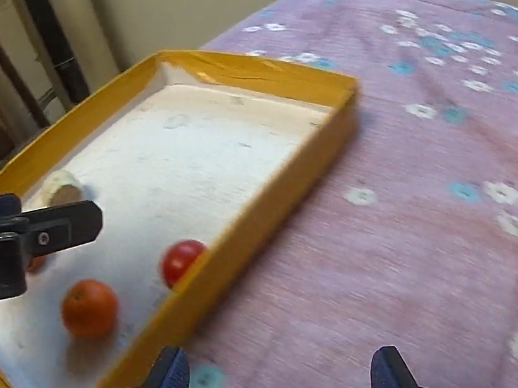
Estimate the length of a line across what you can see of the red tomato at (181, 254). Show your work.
True size ≈ 2.7 cm
Endpoints: (162, 278), (194, 240)
Size in the image = sqrt((194 - 162)^2 + (278 - 240)^2) = 50 px
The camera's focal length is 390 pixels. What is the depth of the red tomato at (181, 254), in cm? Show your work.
Distance from the camera = focal length * true size / size in the image = 390 * 2.7 / 50 = 21.1 cm
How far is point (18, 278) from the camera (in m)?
0.10
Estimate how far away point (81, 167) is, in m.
0.32
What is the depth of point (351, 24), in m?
0.43
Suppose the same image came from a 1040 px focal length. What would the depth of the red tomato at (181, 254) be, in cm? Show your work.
Distance from the camera = focal length * true size / size in the image = 1040 * 2.7 / 50 = 56.2 cm
